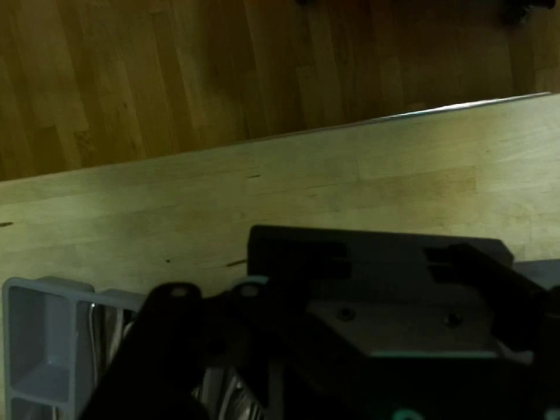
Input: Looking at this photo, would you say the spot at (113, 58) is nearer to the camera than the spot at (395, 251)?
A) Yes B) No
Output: B
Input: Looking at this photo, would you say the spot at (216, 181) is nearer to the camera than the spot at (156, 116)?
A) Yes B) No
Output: A
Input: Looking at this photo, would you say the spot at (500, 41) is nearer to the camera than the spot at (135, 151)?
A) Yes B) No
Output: A
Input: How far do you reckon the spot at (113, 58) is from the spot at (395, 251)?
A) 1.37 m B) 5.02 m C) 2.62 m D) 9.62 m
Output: A
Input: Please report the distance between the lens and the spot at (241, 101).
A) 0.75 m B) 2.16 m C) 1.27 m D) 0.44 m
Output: C
